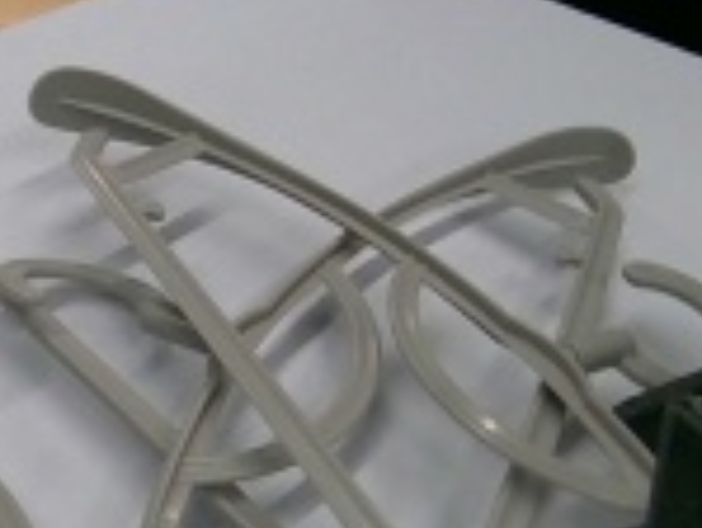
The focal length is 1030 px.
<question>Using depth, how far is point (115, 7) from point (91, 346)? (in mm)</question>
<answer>274 mm</answer>
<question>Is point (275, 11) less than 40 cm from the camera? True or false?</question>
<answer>false</answer>
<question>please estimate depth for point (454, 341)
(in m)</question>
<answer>0.390 m</answer>
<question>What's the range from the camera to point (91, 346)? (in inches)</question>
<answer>13.7 in</answer>
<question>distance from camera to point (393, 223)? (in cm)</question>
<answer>42.5 cm</answer>
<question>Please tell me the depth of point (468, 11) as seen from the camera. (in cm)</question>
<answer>61.5 cm</answer>
